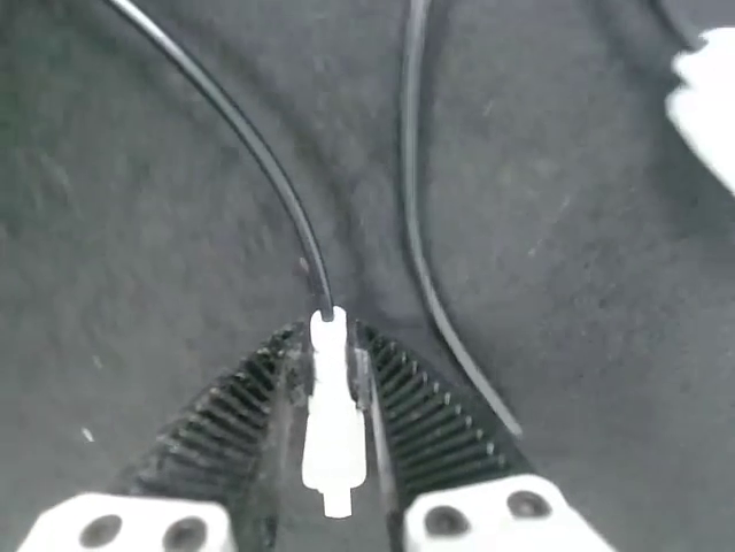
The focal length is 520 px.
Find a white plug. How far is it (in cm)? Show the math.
Position in the image: (325, 431)
Edge pixels: (334, 319), (334, 516)
Size in pixels = 516 - 319 = 197 px
Real size ~ 4.4 cm
Depth = focal length * real size / size in pixels = 520 * 4.4 / 197 = 11.6 cm
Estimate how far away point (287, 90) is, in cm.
11.0
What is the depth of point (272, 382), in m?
0.107
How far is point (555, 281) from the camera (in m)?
0.132
